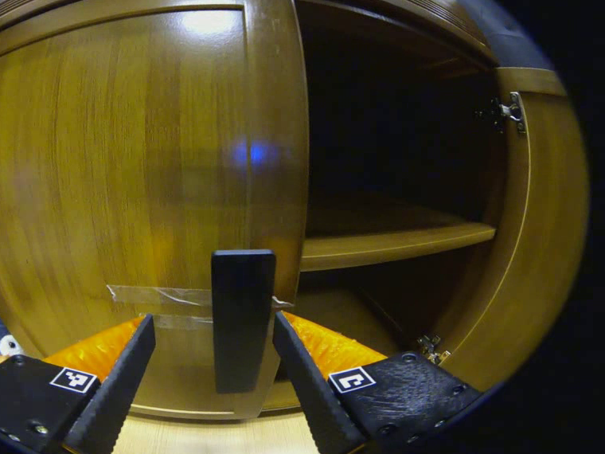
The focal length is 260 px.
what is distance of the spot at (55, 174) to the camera Close to 8.7 centimetres.
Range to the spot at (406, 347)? Somewhere near 36.7 centimetres.
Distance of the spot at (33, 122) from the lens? I'd estimate 6.8 centimetres.
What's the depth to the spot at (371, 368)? Somewhere near 8.1 centimetres.
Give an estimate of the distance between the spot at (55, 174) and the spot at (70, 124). Straight line: 3.4 centimetres.
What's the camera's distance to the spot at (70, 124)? 8.1 centimetres or so.
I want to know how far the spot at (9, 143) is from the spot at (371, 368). Around 22.8 centimetres.
